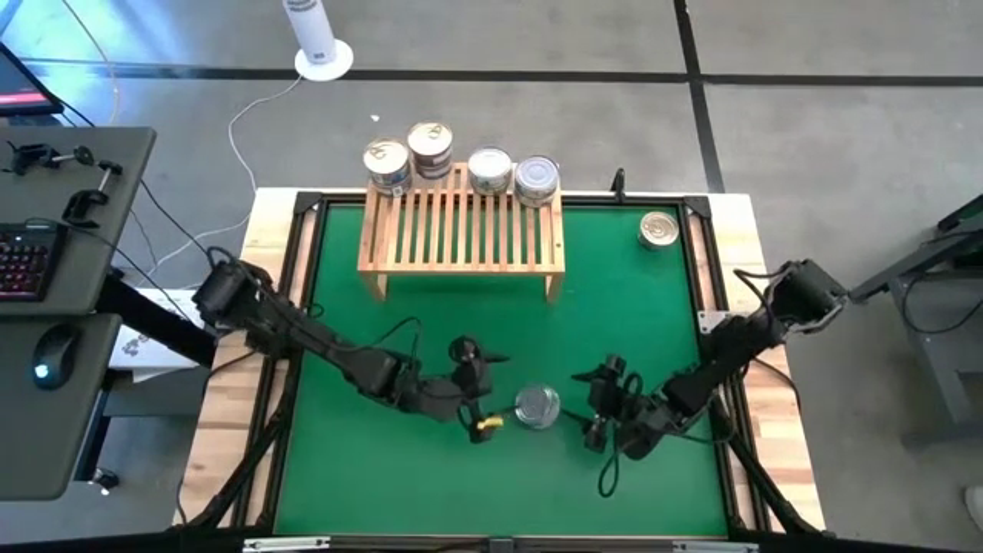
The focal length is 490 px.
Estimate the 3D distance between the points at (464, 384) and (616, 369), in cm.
30.6
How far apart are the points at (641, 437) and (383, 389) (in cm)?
40.8
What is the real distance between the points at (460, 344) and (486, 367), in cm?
8.5
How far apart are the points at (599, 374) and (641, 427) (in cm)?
16.7
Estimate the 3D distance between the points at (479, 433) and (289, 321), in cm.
33.9
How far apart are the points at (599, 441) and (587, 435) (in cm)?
2.4
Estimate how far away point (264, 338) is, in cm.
87.7
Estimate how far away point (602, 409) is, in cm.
83.1
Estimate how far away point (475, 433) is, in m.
0.788
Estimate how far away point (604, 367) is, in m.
0.911
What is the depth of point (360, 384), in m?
0.723
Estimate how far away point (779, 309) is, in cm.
74.7
